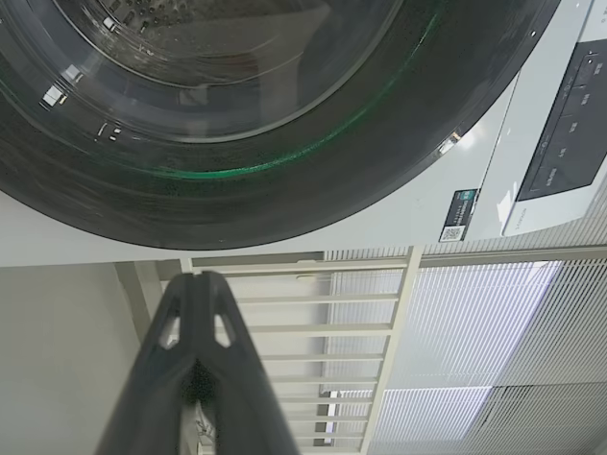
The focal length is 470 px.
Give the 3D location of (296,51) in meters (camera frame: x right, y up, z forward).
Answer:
(-0.005, 0.137, 0.369)

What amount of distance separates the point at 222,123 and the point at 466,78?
7.16 inches

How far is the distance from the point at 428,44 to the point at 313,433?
96.92 inches

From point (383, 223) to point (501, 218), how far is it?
0.12 m

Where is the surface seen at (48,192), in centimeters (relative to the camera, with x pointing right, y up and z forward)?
(-20.6, 2.8, 35.1)

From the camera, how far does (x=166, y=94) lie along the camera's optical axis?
387 millimetres

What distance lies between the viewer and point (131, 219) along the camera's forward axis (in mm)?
384

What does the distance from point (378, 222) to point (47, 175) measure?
0.31 metres

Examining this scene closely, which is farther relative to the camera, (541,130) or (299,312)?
(299,312)

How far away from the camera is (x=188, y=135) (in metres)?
0.38

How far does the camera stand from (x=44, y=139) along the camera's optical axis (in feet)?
1.09

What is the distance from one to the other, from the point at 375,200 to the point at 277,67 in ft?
0.45

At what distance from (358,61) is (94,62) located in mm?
211

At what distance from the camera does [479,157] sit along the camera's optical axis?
453 mm

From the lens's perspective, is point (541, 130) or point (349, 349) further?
point (349, 349)

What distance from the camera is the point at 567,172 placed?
494 millimetres

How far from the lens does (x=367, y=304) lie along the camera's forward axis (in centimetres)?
190.7

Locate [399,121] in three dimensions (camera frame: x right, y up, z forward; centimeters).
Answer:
(7.0, 8.0, 37.4)

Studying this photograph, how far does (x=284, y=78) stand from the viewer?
1.241 feet

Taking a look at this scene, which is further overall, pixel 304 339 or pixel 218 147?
pixel 304 339

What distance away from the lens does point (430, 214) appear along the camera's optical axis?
0.49 meters
